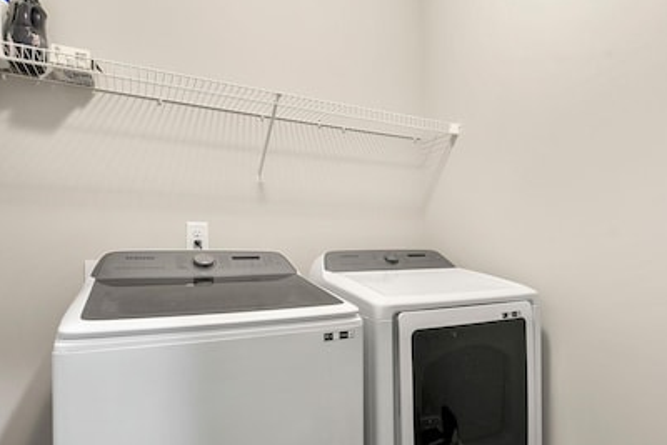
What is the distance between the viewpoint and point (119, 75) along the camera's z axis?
1.65 m

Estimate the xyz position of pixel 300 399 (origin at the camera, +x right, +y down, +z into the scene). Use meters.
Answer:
(-0.07, 0.45, 1.01)

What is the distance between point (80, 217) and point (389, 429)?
1.30m

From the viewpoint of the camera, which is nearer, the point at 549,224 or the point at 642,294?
the point at 642,294

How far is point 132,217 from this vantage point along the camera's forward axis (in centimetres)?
166

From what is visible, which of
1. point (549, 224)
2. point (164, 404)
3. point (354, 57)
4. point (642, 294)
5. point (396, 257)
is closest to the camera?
point (164, 404)

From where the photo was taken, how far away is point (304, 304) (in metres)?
1.12

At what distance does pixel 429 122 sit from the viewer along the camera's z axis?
1967 mm

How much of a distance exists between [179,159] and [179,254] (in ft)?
1.47

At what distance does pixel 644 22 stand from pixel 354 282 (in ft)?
3.91

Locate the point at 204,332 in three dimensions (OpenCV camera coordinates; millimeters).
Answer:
(-285, 255, 960)

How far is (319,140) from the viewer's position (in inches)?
77.4

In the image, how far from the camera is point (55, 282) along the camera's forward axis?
156 centimetres

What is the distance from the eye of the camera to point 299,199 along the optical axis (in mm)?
1913

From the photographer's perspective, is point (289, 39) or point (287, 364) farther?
point (289, 39)

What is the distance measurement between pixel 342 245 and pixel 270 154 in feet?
1.73

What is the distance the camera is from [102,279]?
1.33 meters

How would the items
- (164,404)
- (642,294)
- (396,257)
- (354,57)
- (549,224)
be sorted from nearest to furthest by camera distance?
(164,404)
(642,294)
(549,224)
(396,257)
(354,57)

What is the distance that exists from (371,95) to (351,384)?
1.48 meters

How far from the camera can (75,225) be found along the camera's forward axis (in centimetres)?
159

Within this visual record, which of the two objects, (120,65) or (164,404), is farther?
(120,65)

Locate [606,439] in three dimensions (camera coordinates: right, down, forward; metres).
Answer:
(0.89, 0.70, 1.17)

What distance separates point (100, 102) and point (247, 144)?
0.52m
